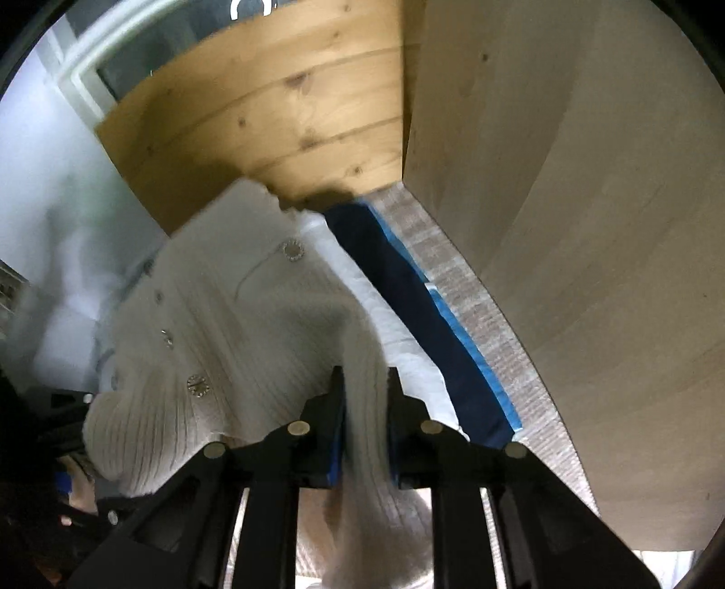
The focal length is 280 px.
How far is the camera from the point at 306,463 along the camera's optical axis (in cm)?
6.4

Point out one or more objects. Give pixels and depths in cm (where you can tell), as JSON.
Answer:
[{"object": "pale woven mat", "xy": [476, 317]}, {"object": "cardigan", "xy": [204, 317], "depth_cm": 14.4}]

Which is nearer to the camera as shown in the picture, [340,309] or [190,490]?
[190,490]

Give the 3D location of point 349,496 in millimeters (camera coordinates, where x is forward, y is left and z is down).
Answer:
(76, 4, 63)

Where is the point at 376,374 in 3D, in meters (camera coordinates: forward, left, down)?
(0.100, -0.005, 0.026)

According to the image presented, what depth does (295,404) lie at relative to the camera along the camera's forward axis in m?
0.115

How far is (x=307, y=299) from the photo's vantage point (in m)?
0.133

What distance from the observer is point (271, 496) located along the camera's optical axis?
0.158 feet

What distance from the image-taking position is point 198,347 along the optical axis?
13.8 cm

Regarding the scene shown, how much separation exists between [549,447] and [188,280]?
32.7cm

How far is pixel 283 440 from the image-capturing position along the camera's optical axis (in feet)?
0.223

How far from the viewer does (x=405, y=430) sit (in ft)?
0.246

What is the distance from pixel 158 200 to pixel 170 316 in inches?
9.74

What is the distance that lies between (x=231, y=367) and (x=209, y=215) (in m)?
0.121

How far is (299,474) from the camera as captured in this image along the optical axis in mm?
60

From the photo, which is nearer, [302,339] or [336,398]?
[336,398]

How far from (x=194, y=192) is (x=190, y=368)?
27.5 centimetres
